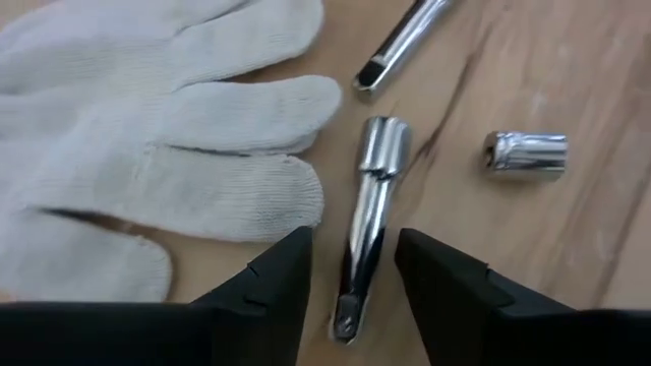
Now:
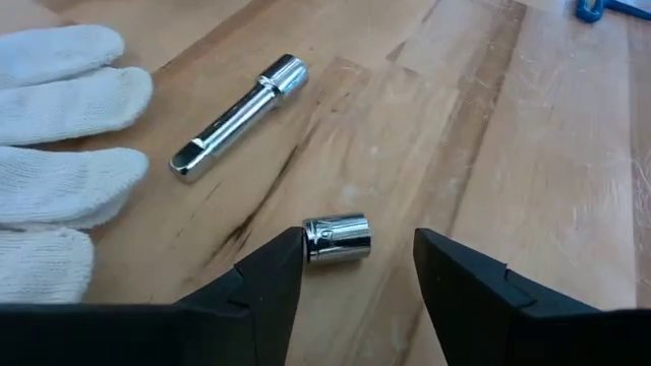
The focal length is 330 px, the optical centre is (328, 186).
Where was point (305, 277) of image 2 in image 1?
[500, 191]
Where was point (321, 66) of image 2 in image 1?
out of view
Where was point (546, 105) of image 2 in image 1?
out of view
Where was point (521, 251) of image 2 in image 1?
out of view
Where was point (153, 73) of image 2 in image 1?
out of view
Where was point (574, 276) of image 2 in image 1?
out of view
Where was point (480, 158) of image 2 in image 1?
out of view
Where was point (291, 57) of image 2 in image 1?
out of view
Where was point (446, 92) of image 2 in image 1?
out of view
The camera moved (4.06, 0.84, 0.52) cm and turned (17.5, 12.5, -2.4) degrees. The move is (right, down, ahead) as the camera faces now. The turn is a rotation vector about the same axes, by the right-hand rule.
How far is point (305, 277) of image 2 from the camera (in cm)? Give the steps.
Match in image 1: (500, 191)
Lens distortion: small
With the camera's turn undone = (500, 191) rotated by (-17.5, -12.5, 2.4) degrees = (420, 297)
Parallax in x = 420 - 305 = 115 px
Pixels from centre = 420 - 328 = 92 px
Depth = (focal length × move right - pixels from centre × move ahead) / parallax = (330 × 4.06 - 92 × 0.52) / 115 = (1339.8 - 47.84) / 115 = 1291.96 / 115 = 11.2 cm
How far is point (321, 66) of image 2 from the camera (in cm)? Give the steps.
Match in image 1: out of view, so can't triangulate
Depth by eye ≈ 17.0 cm
